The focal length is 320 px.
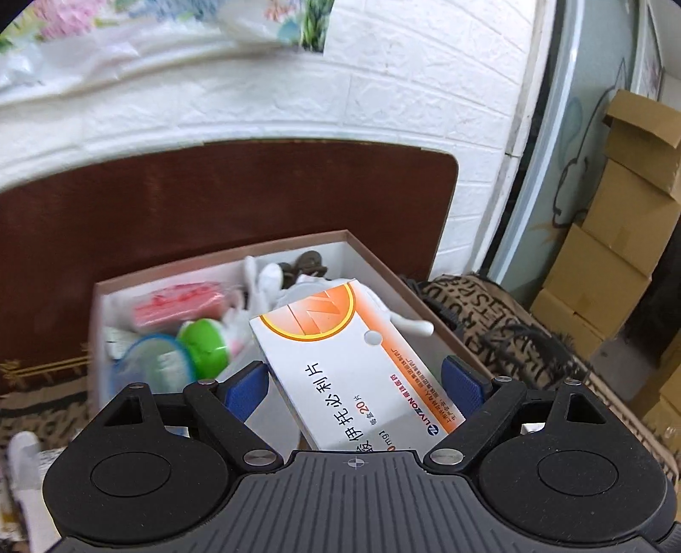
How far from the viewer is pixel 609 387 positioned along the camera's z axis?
391 mm

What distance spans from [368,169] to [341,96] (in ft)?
0.31

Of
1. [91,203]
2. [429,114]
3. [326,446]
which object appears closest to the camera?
[326,446]

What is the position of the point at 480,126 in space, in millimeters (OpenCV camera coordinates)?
(222, -285, 472)

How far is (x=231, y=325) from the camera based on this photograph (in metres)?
0.25

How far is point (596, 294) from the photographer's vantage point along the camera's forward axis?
34.28 inches

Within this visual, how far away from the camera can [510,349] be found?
42.6 centimetres

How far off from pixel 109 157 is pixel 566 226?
124.6cm

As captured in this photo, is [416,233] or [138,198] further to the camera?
[416,233]

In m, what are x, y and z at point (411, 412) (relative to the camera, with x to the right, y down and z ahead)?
(0.022, 0.048, 0.115)

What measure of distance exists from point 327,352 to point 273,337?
0.02 metres

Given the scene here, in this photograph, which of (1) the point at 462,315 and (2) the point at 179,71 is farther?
(1) the point at 462,315

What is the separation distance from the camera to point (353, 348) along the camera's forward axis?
0.13 meters

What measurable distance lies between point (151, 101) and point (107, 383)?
25.3 centimetres

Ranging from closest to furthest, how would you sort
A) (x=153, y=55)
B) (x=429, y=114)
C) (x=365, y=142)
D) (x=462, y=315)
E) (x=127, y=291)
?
(x=153, y=55)
(x=127, y=291)
(x=365, y=142)
(x=429, y=114)
(x=462, y=315)

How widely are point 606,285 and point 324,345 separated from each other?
112.5 cm

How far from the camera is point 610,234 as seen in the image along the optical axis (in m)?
0.78

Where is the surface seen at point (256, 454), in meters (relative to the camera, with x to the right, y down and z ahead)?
(-0.021, 0.037, 0.061)

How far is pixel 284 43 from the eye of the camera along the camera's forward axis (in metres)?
0.21

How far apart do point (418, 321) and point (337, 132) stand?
0.785ft

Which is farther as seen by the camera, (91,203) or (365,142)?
(365,142)

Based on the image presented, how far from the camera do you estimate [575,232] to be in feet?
2.91

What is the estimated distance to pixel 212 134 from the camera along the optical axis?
269mm
